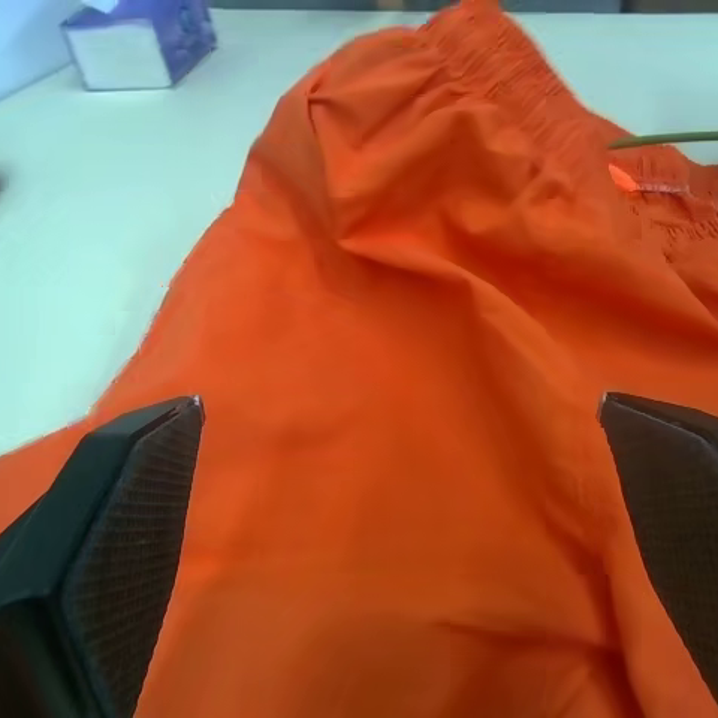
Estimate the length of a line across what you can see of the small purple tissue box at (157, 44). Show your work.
True size ≈ 14.8 cm
Edges: (69, 44), (214, 44)
Size in the image = 214 - 69 = 145 px
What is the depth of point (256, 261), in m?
0.234
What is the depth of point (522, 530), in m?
0.167
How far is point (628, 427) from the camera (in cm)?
9.5
